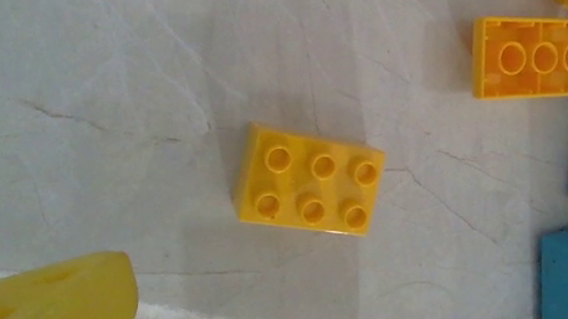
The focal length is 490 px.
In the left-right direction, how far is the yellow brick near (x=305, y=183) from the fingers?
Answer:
1.7 centimeters to the left, approximately.
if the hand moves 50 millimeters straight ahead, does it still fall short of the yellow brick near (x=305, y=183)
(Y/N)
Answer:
Y
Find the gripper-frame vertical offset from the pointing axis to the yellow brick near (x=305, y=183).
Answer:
Move 3.0 centimeters down.
